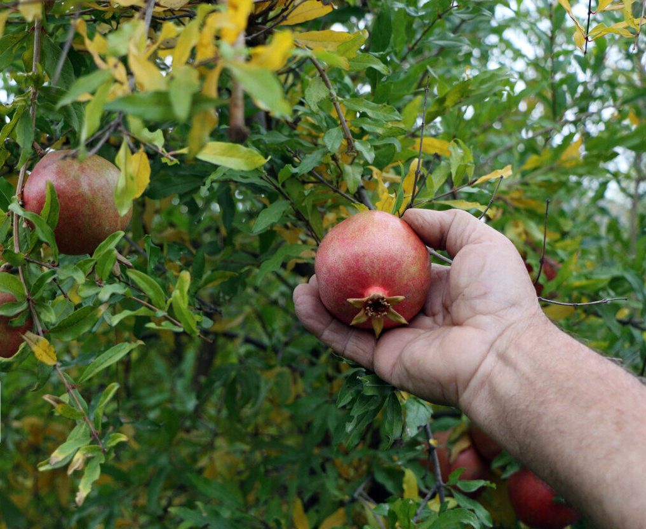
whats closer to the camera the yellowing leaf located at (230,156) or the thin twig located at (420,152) The yellowing leaf
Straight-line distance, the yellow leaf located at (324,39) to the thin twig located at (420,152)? Roughly 10.8 cm
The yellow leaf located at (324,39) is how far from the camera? Roughly 66.2 cm
